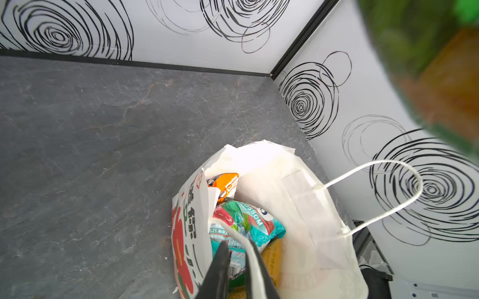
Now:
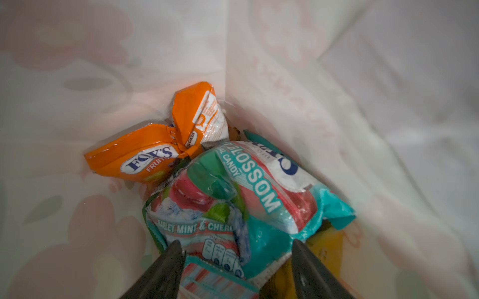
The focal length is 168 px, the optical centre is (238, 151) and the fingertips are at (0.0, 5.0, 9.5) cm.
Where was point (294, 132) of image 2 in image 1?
[267, 199]
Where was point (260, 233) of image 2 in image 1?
[255, 232]
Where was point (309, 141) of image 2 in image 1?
[272, 203]
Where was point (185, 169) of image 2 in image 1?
[220, 206]
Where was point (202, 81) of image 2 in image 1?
[236, 172]
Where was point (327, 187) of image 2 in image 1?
[277, 220]
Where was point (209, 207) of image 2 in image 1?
[232, 224]
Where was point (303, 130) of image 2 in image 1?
[272, 195]
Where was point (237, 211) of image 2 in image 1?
[244, 227]
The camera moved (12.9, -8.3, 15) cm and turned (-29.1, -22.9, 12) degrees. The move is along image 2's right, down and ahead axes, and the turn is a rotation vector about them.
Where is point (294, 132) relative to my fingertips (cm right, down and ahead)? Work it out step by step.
In image 1: (267, 199)
Lens distortion: small
Corrected for the turn = (267, 199) rotated by (29.1, 22.9, -12) degrees = (348, 95)
Shift in x = 348 - 294 = 54 px
Pixels from centre = 348 - 238 = 110 px
Depth = (focal length * move right - pixels from centre * move ahead) / shift = (168 * 12.9 - 110 * 15) / 54 = (2167.2 - 1650) / 54 = 517.2 / 54 = 9.6 cm
Right of the camera = (x - centre x) * depth / focal length = (294 - 238) * 9.6 / 168 = 3.2 cm
Down from the camera = (y - centre y) * depth / focal length = (132 - 151) * 9.6 / 168 = -1.1 cm
From the fingertips = (right, down, depth) - fingertips = (3.2, -1.1, 9.6) - (0.0, 5.0, 9.5) = (3.2, -6.1, 0.1) cm
Between the fingers? no
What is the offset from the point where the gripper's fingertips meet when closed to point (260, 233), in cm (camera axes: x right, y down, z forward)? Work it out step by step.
In image 1: (255, 232)
Lens distortion: small
Corrected for the turn = (255, 232) rotated by (29.1, 22.9, -12) degrees = (334, 132)
Shift in y = 132 - 233 = -101 px
Pixels from centre = 132 - 151 = -19 px
Depth = (focal length * move down - pixels from centre * move ahead) / shift = (168 * (-8.3) - (-19) * 15) / (-101) = (-1394.4 - (-285)) / (-101) = -1109.4 / (-101) = 11.0 cm
Right of the camera ~ 1.5 cm
Down from the camera ~ 5.0 cm
From the fingertips = (right, down, depth) - fingertips = (1.5, 5.0, 11.0) - (0.0, 5.0, 9.5) = (1.5, 0.0, 1.5) cm
Between the fingers? maybe
